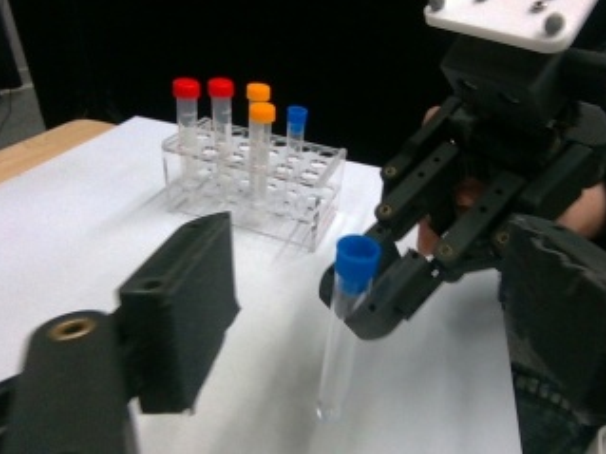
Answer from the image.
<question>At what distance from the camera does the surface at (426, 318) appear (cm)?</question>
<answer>Estimated at 32.4 centimetres.</answer>
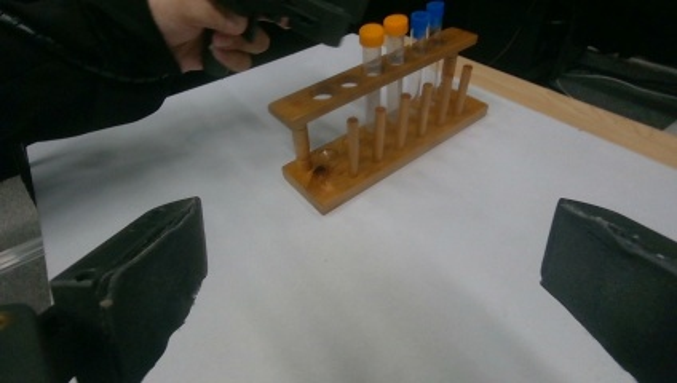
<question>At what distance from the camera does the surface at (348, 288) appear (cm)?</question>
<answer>Estimated at 25.7 centimetres.</answer>
